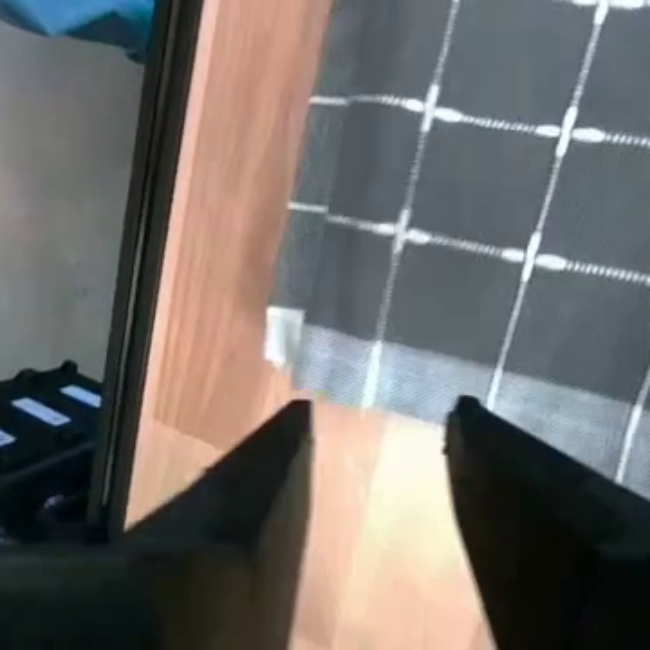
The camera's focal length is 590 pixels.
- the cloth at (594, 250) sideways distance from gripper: right by 2.4 in
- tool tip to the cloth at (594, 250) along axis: 2.2 in
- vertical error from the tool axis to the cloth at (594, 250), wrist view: up by 0.8 in
